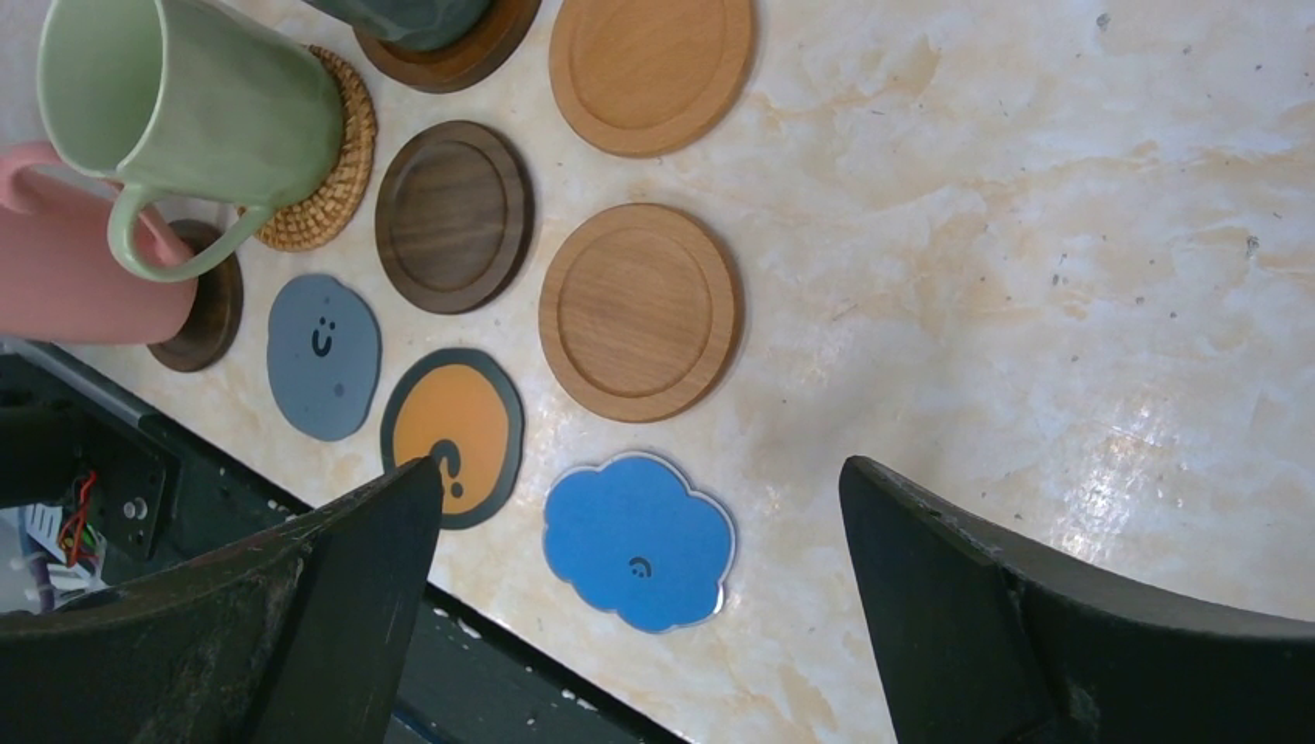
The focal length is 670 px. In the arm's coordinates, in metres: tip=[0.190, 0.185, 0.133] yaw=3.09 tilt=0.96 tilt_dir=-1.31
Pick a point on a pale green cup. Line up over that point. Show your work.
Pale green cup: pixel (189, 101)
Going straight down, the gripper lands at: (770, 436)
Offset right in the picture ≈ -0.211 m
Offset up in the picture ≈ 0.131 m
Picture right, in the arm's axes = (cos(yaw), sin(yaw)) = (cos(3.09), sin(3.09)) = (-0.999, 0.052)
Picture up, in the arm's axes = (-sin(yaw), cos(yaw)) = (-0.052, -0.999)
Move = offset right * picture right + offset up * picture up = -0.211 * (-0.999, 0.052) + 0.131 * (-0.052, -0.999) = (0.204, -0.142) m
Goal = tip + move = (0.190, 0.185) + (0.204, -0.142) = (0.394, 0.043) m
Length of the move = sqrt(0.204^2 + (-0.142)^2) = 0.249 m
Lined up already (within 0.02 m)? 0.249 >= 0.02, so no
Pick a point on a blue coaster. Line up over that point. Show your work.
Blue coaster: pixel (641, 533)
Going straight down, the gripper lands at: (770, 436)
Offset right in the picture ≈ -0.056 m
Offset up in the picture ≈ -0.043 m
Picture right, in the arm's axes = (cos(yaw), sin(yaw)) = (cos(3.09), sin(3.09)) = (-0.999, 0.052)
Picture up, in the arm's axes = (-sin(yaw), cos(yaw)) = (-0.052, -0.999)
Move = offset right * picture right + offset up * picture up = -0.056 * (-0.999, 0.052) + (-0.043) * (-0.052, -0.999) = (0.058, 0.040) m
Goal = tip + move = (0.190, 0.185) + (0.058, 0.040) = (0.248, 0.225) m
Length of the move = sqrt(0.058^2 + 0.040^2) = 0.070 m
Lined up already (within 0.02 m)? 0.070 >= 0.02, so no
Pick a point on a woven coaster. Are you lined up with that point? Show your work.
Woven coaster: pixel (307, 223)
Going straight down, the gripper lands at: (770, 436)
Offset right in the picture ≈ -0.243 m
Offset up in the picture ≈ 0.104 m
Picture right, in the arm's axes = (cos(yaw), sin(yaw)) = (cos(3.09), sin(3.09)) = (-0.999, 0.052)
Picture up, in the arm's axes = (-sin(yaw), cos(yaw)) = (-0.052, -0.999)
Move = offset right * picture right + offset up * picture up = -0.243 * (-0.999, 0.052) + 0.104 * (-0.052, -0.999) = (0.237, -0.117) m
Goal = tip + move = (0.190, 0.185) + (0.237, -0.117) = (0.427, 0.068) m
Length of the move = sqrt(0.237^2 + (-0.117)^2) = 0.264 m
Lined up (within 0.02 m)? 0.264 >= 0.02, so no
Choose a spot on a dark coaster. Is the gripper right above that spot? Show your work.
Dark coaster: pixel (453, 213)
Going straight down, the gripper lands at: (770, 436)
Offset right in the picture ≈ -0.147 m
Offset up in the picture ≈ 0.100 m
Picture right, in the arm's axes = (cos(yaw), sin(yaw)) = (cos(3.09), sin(3.09)) = (-0.999, 0.052)
Picture up, in the arm's axes = (-sin(yaw), cos(yaw)) = (-0.052, -0.999)
Move = offset right * picture right + offset up * picture up = -0.147 * (-0.999, 0.052) + 0.100 * (-0.052, -0.999) = (0.142, -0.108) m
Goal = tip + move = (0.190, 0.185) + (0.142, -0.108) = (0.332, 0.077) m
Length of the move = sqrt(0.142^2 + (-0.108)^2) = 0.178 m
Lined up (within 0.02 m)? 0.178 >= 0.02, so no
